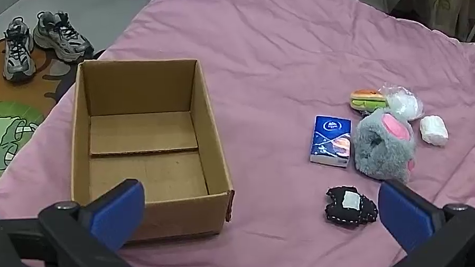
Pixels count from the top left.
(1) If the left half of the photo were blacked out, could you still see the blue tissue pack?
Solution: yes
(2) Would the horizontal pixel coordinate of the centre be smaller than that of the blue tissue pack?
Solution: yes
